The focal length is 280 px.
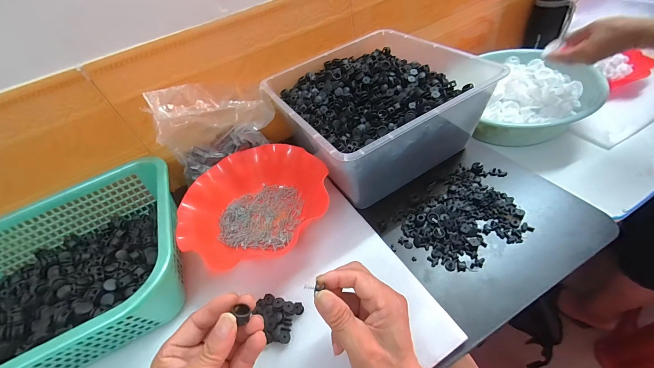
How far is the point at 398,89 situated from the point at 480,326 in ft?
1.240

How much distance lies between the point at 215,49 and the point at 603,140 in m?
0.791

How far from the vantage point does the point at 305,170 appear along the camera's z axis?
46.7cm

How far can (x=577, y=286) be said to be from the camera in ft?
2.948

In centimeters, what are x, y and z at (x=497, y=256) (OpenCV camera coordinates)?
(22.2, 9.4, 36.7)

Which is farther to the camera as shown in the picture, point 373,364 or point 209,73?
point 209,73

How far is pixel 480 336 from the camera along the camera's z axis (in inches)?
12.15

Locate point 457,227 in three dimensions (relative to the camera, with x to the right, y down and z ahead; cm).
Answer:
(18.3, 6.2, 39.7)

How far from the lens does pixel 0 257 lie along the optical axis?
0.465 meters

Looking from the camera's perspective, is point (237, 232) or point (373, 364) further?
point (237, 232)

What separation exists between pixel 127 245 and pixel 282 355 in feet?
0.992

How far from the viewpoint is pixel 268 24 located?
1.601ft

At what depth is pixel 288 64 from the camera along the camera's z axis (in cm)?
54.2

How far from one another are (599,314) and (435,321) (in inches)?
38.00

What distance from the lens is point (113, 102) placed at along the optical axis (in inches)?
17.62

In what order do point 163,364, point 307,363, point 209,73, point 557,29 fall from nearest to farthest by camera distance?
point 163,364 → point 307,363 → point 209,73 → point 557,29

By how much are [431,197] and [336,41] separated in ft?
1.188

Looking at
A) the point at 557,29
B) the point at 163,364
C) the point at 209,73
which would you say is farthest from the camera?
the point at 557,29

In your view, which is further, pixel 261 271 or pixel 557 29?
pixel 557 29

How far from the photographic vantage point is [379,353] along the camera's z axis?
0.768 feet

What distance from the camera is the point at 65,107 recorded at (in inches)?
16.64

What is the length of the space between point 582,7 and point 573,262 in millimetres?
842

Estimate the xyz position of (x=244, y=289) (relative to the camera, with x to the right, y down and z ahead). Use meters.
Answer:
(-0.110, 0.141, 0.376)
